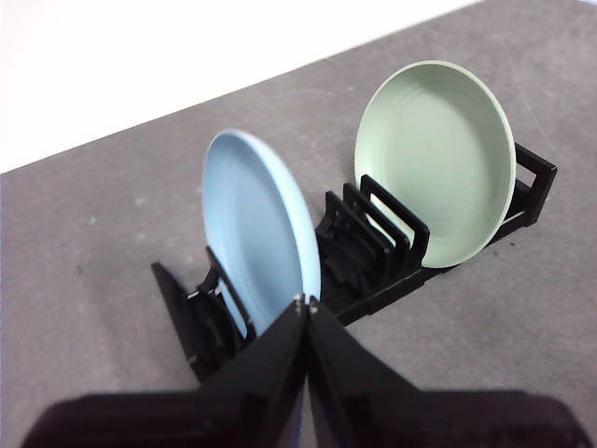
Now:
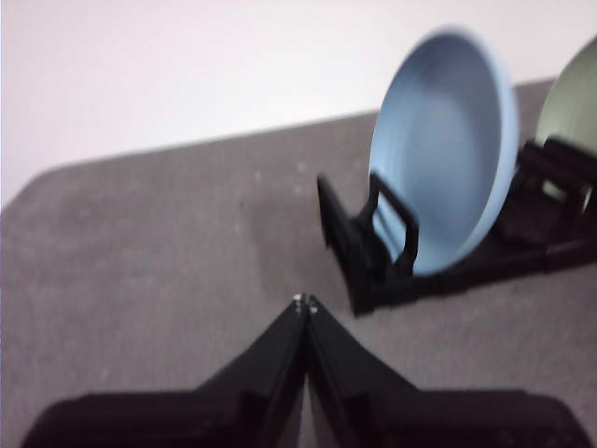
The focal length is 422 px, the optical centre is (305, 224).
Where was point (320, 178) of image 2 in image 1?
[154, 263]
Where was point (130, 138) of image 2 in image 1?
out of view
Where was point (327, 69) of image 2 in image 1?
[148, 66]
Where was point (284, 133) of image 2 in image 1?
[115, 146]
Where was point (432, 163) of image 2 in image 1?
[260, 240]
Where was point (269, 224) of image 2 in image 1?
[114, 294]
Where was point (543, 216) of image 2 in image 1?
[364, 255]
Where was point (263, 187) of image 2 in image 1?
[101, 238]
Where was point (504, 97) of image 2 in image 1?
[298, 239]
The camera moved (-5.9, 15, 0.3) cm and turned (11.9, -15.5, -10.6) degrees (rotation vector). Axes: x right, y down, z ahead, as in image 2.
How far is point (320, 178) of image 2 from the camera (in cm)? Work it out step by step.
Match in image 1: (154, 263)
Lens distortion: small
With the camera's turn undone = (154, 263) rotated by (-11.9, 15.5, 10.6) degrees = (258, 331)
Disparity in y = 331 - 178 = 153 px
Pixels from centre = 331 - 224 = 107 px
Depth = (focal length * move down - pixels from centre * move ahead) / disparity = (422 * 15 - 107 * 0.3) / 153 = (6330 - 32.1) / 153 = 6297.9 / 153 = 41.2 cm
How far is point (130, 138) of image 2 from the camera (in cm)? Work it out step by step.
Match in image 1: out of view, so can't triangulate
Estimated depth: about 74.4 cm
